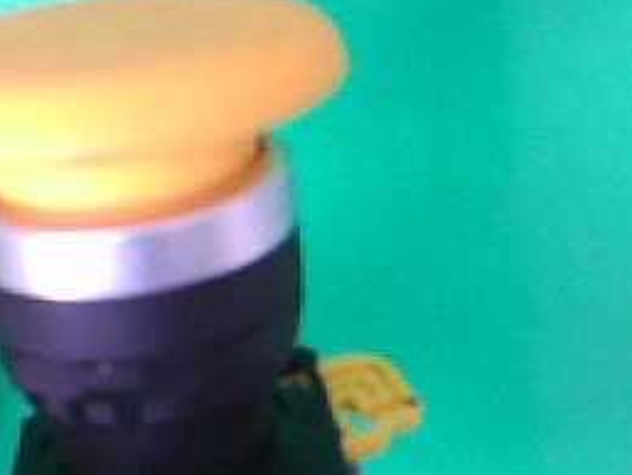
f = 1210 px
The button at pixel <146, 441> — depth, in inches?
Roughly 4.0 in from the viewpoint.
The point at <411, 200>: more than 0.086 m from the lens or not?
Yes
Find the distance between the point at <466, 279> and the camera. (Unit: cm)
21.0 cm, roughly.
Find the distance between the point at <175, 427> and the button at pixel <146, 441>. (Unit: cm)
About 0.3 cm, straight-line.
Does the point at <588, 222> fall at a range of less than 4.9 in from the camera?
No
